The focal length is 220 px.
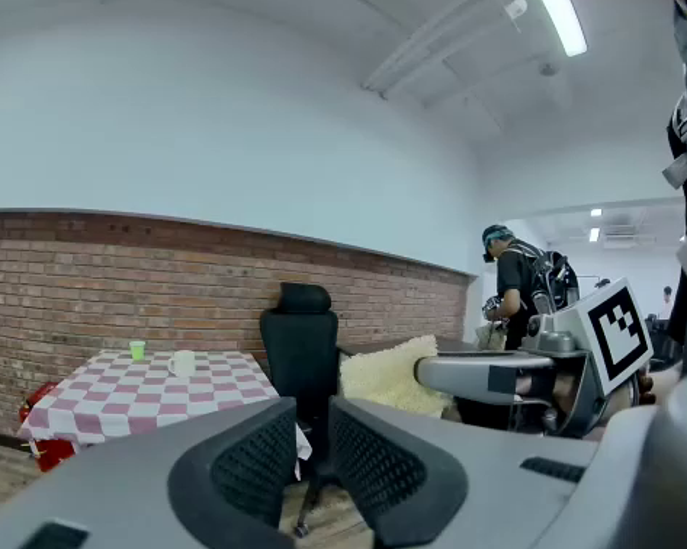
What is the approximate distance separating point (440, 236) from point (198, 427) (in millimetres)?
2347

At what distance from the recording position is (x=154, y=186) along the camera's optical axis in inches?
31.70

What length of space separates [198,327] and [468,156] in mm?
3560

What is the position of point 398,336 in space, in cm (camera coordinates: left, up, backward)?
(-51.7, -56.2, -196.9)

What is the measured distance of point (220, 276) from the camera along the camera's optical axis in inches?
43.86

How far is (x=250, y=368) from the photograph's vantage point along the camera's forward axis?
0.937 metres

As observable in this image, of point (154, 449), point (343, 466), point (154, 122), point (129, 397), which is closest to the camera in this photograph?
point (154, 449)

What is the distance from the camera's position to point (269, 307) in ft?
4.196

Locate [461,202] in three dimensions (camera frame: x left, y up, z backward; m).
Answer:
(-1.385, 0.851, -2.439)

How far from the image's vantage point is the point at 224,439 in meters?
0.060

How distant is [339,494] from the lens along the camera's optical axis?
0.982 m

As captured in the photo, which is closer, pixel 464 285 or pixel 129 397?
pixel 129 397

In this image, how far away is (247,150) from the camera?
3.545ft

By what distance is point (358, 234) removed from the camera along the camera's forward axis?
59.40 inches

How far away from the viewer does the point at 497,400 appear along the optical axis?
13.3cm

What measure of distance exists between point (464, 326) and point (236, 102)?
10.885 ft

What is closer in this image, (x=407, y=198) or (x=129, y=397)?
(x=129, y=397)

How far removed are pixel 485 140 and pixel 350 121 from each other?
8.304ft

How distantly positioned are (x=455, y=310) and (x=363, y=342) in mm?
1534

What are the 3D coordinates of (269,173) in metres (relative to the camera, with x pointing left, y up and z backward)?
(0.406, 0.582, -1.154)

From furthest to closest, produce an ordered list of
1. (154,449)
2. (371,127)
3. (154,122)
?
(371,127)
(154,122)
(154,449)

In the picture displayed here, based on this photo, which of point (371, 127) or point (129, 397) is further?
point (371, 127)

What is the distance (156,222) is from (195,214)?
10.40 inches
